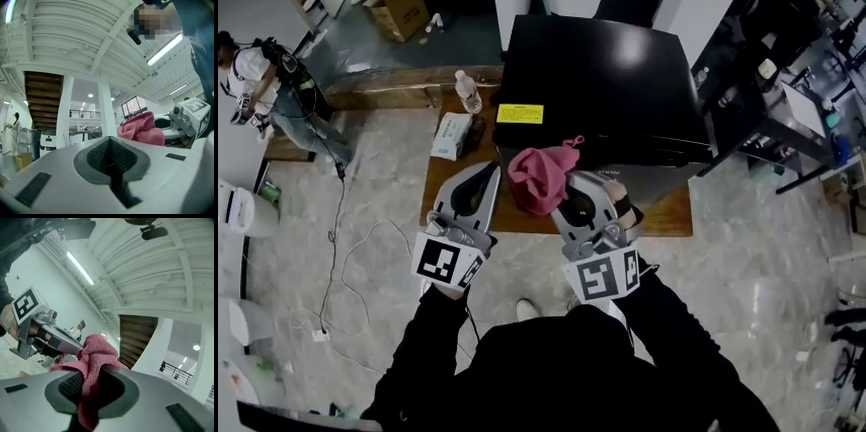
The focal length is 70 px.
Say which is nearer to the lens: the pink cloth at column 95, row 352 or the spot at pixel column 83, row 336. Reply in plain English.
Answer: In the comparison between the pink cloth at column 95, row 352 and the spot at pixel column 83, row 336, the closer to the camera is the pink cloth at column 95, row 352.
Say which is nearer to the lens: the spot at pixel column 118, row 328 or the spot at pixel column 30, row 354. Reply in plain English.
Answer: In the comparison between the spot at pixel column 118, row 328 and the spot at pixel column 30, row 354, the closer to the camera is the spot at pixel column 30, row 354.
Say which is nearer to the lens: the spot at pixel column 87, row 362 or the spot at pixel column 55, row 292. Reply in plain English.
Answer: In the comparison between the spot at pixel column 87, row 362 and the spot at pixel column 55, row 292, the closer to the camera is the spot at pixel column 87, row 362.
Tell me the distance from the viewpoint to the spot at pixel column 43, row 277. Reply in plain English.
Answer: The spot at pixel column 43, row 277 sits 6.2 ft from the camera.
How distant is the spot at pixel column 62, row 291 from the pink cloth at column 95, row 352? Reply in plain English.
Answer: Measured in 3D, the distance from the pink cloth at column 95, row 352 to the spot at pixel column 62, row 291 is 11.0 ft.
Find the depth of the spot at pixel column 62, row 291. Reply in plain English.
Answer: The spot at pixel column 62, row 291 lies at roughly 8.3 ft from the camera.
